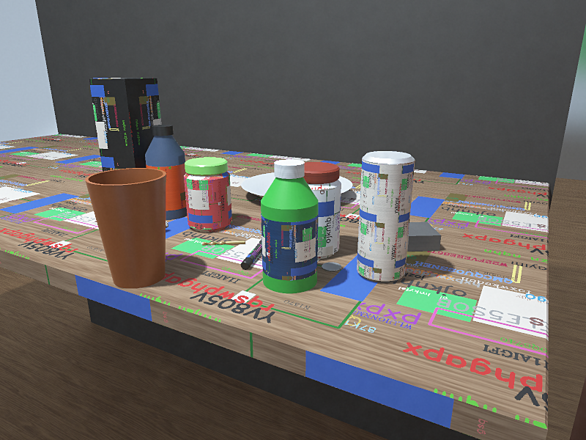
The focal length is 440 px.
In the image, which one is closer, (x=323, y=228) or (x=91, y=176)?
(x=91, y=176)

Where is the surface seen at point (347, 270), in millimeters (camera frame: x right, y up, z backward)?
(62, -58, -498)

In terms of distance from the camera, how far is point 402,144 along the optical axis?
100.5 cm

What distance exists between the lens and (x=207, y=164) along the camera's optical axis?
588 millimetres

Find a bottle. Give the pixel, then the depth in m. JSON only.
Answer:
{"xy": [173, 164], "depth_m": 0.648}

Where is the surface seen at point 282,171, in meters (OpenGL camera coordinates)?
(-0.010, 0.047, -0.423)

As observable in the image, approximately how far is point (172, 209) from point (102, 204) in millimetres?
245

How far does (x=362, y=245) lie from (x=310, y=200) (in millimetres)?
83

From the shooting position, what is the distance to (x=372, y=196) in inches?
17.36

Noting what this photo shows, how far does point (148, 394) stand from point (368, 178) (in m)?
1.306

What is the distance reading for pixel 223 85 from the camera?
119.8 cm

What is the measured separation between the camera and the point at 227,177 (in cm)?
61.0

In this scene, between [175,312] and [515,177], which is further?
[515,177]

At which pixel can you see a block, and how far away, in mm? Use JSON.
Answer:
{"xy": [423, 237], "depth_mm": 544}

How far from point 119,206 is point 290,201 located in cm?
16.5

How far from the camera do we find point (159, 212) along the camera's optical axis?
1.468 feet

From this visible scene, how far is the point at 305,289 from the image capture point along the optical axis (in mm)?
451

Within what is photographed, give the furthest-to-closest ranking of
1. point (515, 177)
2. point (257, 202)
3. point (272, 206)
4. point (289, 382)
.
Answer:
point (289, 382) → point (515, 177) → point (257, 202) → point (272, 206)

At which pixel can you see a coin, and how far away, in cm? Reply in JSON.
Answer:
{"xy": [331, 267], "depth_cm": 50.2}

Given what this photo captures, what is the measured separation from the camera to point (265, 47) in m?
1.104

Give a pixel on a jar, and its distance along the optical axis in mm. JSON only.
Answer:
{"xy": [208, 193], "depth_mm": 596}
